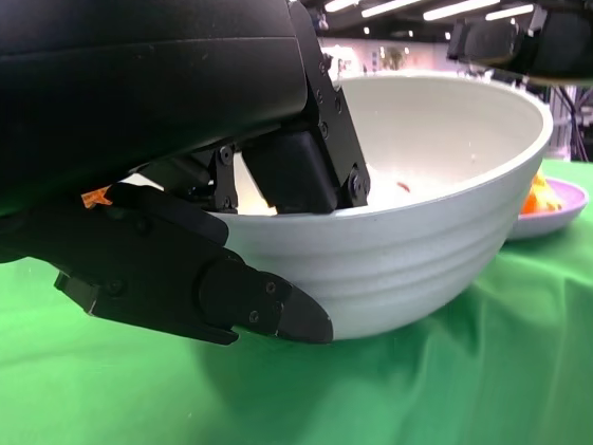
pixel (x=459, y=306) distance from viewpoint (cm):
21.3
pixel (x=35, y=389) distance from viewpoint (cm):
18.5
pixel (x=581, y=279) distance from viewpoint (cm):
24.1
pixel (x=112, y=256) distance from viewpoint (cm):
9.2
